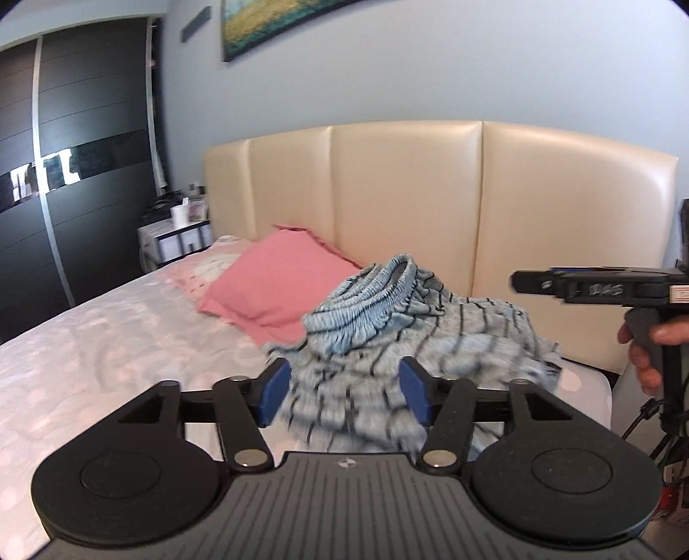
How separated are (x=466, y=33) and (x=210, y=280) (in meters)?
1.073

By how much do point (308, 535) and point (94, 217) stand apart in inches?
93.77

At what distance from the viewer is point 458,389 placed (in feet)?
0.301

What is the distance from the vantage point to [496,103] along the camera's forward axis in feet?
2.036

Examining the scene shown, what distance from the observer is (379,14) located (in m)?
0.683

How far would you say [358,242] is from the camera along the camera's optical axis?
95.3 centimetres

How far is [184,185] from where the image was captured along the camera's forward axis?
187.4 cm

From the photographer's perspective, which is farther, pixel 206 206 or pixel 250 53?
pixel 206 206

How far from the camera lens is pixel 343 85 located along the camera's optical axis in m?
0.874

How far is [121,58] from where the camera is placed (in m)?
1.373

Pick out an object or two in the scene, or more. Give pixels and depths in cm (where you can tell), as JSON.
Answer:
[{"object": "white nightstand", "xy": [177, 244], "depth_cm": 149.8}, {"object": "ribbed waistband", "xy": [379, 302]}, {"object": "cream padded headboard", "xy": [405, 194], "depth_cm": 78.6}, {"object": "pink pillow", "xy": [276, 280], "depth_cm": 83.9}, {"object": "pale patterned sheet", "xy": [108, 345], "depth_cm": 78.2}]

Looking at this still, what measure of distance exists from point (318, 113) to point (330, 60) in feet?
0.645

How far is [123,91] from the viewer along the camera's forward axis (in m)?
1.502

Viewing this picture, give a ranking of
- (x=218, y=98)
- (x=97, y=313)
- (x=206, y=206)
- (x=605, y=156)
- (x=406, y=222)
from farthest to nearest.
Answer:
(x=206, y=206) → (x=218, y=98) → (x=97, y=313) → (x=406, y=222) → (x=605, y=156)

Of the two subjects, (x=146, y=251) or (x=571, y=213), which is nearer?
(x=571, y=213)

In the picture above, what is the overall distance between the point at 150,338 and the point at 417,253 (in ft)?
2.632

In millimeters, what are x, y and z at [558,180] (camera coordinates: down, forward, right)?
(-219, 526, 428)

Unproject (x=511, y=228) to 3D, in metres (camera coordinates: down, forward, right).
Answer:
(-0.131, 0.634, 0.360)
